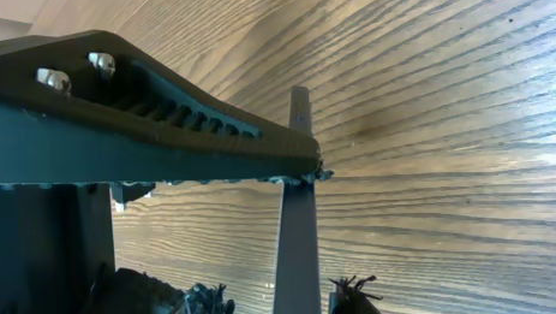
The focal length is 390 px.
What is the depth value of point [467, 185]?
19.5 cm
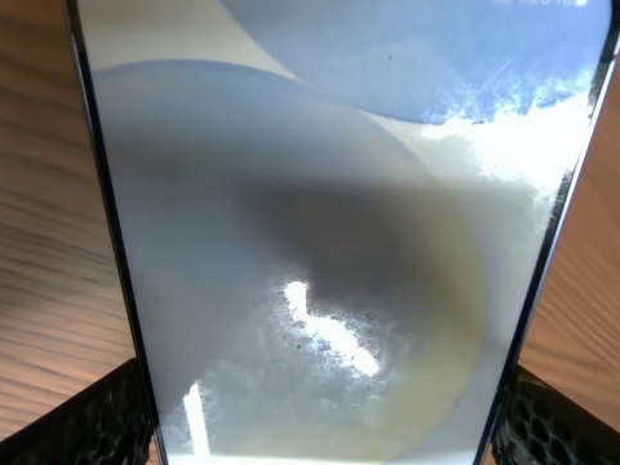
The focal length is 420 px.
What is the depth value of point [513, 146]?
6.0 cm
